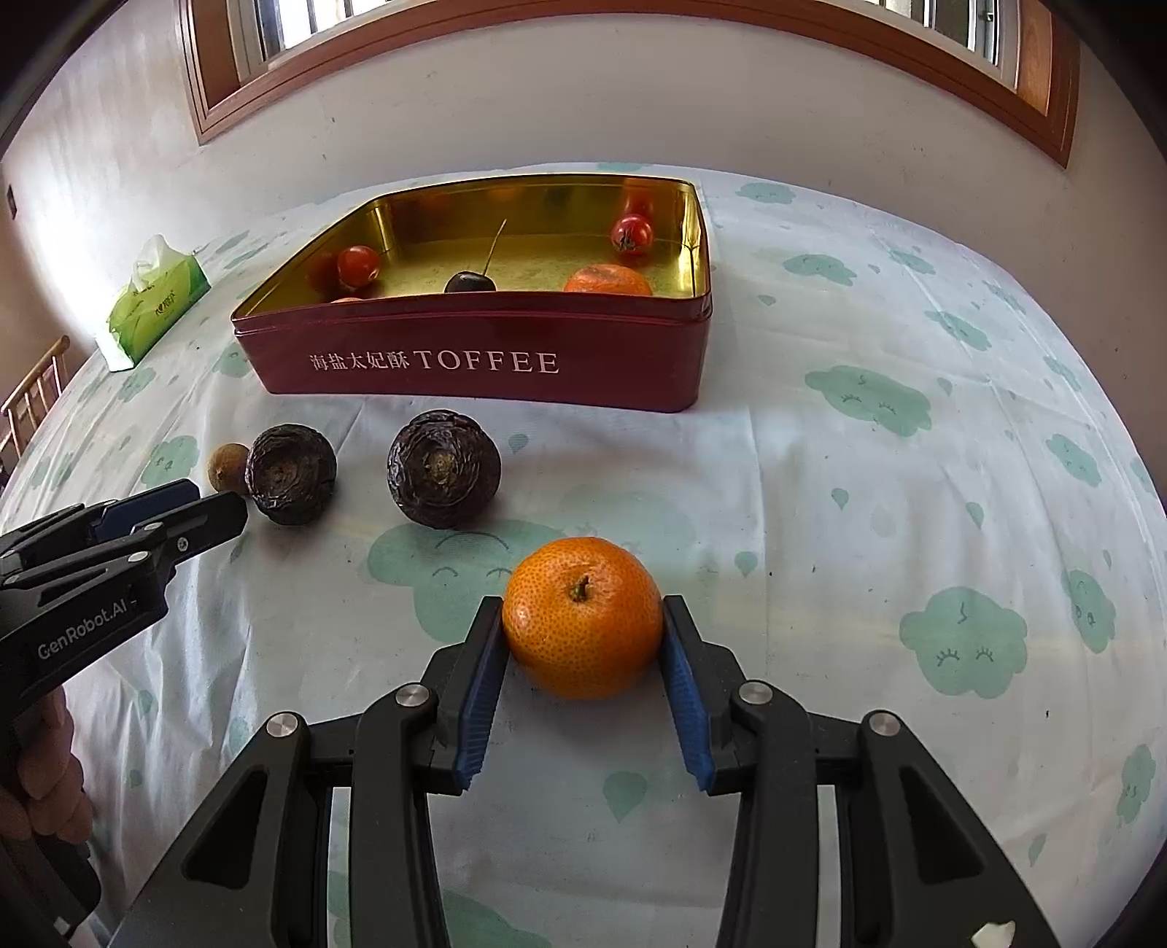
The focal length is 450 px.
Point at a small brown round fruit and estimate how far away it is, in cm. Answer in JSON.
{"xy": [228, 462], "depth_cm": 14.8}
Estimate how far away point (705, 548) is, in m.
0.140
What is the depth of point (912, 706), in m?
0.102
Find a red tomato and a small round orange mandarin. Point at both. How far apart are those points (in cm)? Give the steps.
Red tomato: pixel (358, 265), depth: about 24.4 cm
Small round orange mandarin: pixel (581, 604), depth: about 9.8 cm
Difference in the image plane: about 23.2 cm
Depth difference = 24.4 - 9.8 = 14.6 cm
Distance = sqrt(difference in the image plane^2 + depth difference^2) = sqrt(23.2^2 + 14.6^2) = 27.4 cm
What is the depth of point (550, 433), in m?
0.171
